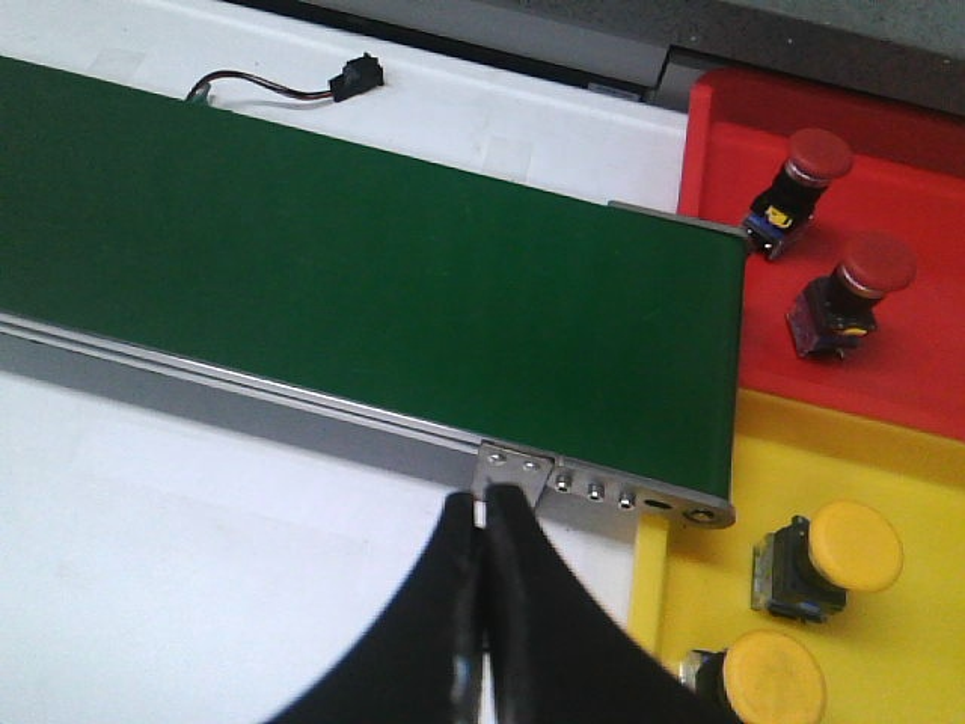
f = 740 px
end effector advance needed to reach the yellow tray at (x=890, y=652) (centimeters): 18.8
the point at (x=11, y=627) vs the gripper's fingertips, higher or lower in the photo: lower
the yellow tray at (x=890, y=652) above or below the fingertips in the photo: below
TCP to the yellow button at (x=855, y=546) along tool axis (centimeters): 16.1
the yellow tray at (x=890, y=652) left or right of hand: right
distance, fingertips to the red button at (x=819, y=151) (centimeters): 38.7
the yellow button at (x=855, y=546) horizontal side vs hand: right
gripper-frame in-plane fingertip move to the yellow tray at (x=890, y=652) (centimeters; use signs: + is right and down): 19.3, 19.3
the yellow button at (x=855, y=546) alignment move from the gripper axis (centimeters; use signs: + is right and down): 15.0, 11.4
